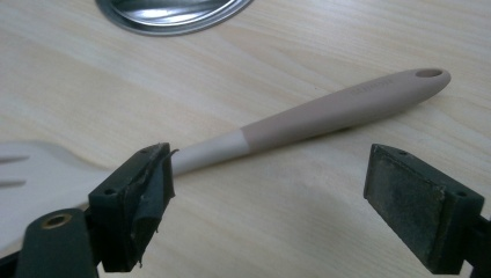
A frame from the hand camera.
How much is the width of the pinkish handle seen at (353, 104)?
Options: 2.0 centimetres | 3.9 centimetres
2.0 centimetres

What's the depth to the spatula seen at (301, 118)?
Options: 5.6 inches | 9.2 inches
5.6 inches

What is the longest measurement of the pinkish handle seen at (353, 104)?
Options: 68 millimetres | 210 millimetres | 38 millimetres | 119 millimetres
119 millimetres

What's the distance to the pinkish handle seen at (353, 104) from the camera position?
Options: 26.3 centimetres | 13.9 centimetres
13.9 centimetres

